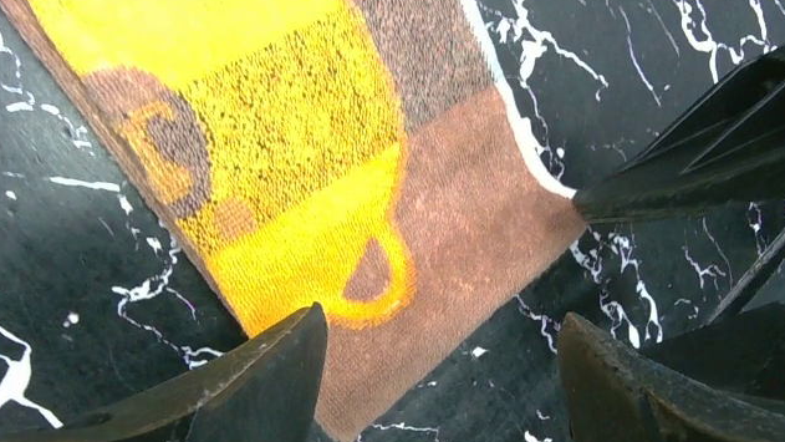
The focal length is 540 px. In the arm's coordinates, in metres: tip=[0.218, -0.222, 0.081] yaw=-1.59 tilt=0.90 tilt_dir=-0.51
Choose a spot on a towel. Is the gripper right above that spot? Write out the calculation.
Towel: at (281, 79)
Where the gripper would land: (365, 293)
Gap right in the picture ≈ -0.028 m
Gap up in the picture ≈ 0.072 m
Picture right, in the arm's axes = (cos(yaw), sin(yaw)) = (cos(-1.59), sin(-1.59)) = (-0.019, -1.000)
Picture up, in the arm's axes = (-sin(yaw), cos(yaw)) = (1.000, -0.019)
Move = gap right × picture right + gap up × picture up = -0.028 × (-0.019, -1.000) + 0.072 × (1.000, -0.019) = (0.073, 0.027) m
Target = tip + move = (0.218, -0.222) + (0.073, 0.027) = (0.291, -0.195) m
Distance to move = √(0.073² + 0.027²) = 0.078 m
Lined up (within 0.02 m)? 0.078 ≥ 0.02, so no
